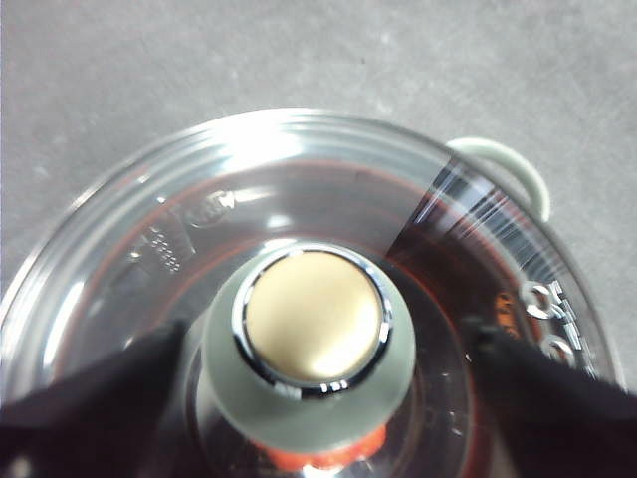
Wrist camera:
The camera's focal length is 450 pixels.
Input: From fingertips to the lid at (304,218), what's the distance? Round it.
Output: Something like 12 cm.
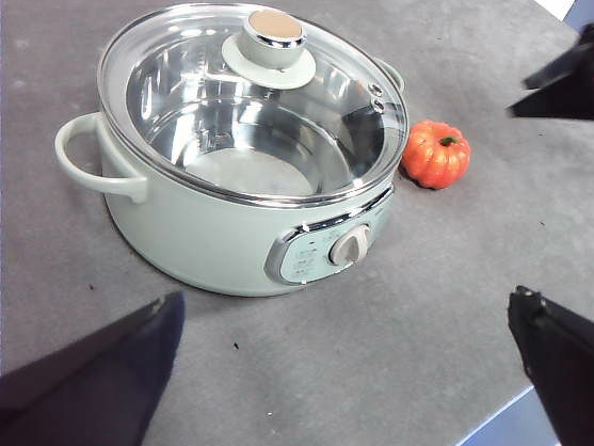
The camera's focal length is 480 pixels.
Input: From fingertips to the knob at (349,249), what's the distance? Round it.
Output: Something like 24 cm.
